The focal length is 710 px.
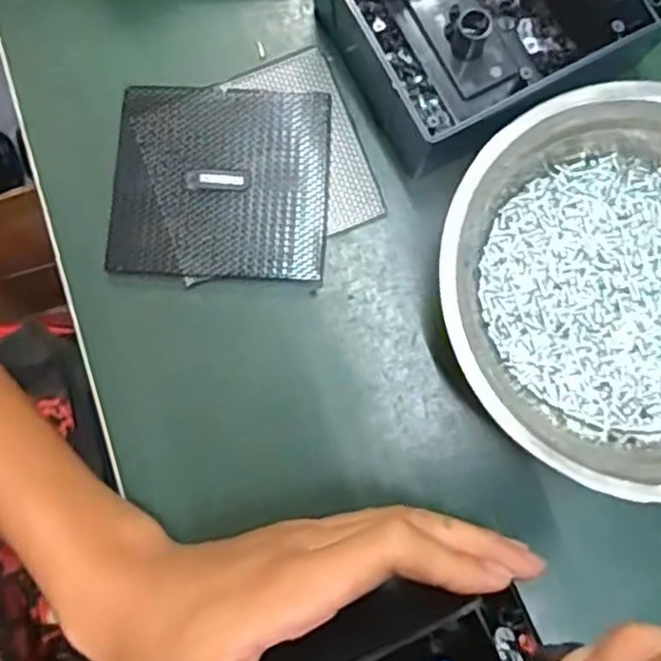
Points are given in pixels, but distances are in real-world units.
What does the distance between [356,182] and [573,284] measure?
0.118m

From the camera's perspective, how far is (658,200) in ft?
1.110

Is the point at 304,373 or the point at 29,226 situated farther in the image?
the point at 29,226

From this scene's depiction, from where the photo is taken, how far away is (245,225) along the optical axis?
13.82 inches

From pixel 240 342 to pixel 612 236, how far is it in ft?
0.621

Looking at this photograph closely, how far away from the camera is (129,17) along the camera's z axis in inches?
14.63

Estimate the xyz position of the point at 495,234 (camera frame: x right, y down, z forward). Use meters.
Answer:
(0.079, -0.048, 0.336)

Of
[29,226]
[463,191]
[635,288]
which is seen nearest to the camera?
[463,191]

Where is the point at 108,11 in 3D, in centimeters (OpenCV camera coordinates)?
(-12.3, -17.8, 37.1)

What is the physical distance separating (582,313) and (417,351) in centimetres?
8.0

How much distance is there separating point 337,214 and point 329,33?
102 millimetres

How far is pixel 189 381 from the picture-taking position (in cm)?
36.5

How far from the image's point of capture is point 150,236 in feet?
1.156

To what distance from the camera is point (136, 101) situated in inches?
14.00

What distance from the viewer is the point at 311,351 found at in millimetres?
358

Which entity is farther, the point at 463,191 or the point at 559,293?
the point at 559,293

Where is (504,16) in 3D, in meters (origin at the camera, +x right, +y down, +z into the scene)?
(0.093, -0.167, 0.355)

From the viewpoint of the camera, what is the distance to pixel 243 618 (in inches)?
10.97

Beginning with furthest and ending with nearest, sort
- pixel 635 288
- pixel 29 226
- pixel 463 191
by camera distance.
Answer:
pixel 29 226 → pixel 635 288 → pixel 463 191

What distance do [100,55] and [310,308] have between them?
18.3 cm

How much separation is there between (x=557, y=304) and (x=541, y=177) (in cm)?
6.3

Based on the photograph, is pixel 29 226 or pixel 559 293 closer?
pixel 559 293

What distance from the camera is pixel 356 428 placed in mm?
355
